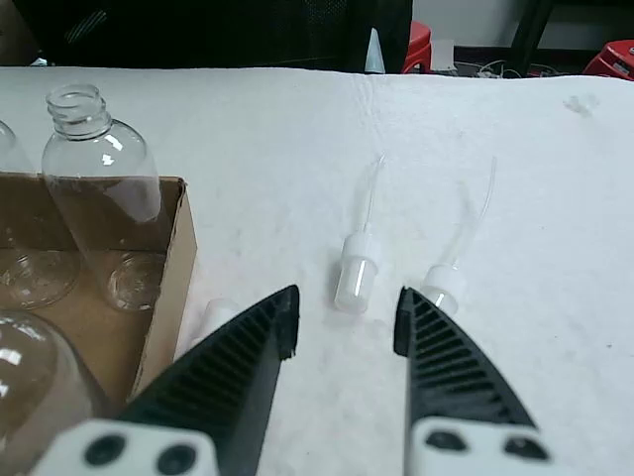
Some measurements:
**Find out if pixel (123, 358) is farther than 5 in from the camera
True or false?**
true

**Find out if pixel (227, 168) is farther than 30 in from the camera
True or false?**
false

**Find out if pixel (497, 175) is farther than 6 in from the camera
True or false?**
true

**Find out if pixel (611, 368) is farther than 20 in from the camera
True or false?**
false

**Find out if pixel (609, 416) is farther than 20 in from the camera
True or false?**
false

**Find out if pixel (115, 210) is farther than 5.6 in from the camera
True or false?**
true

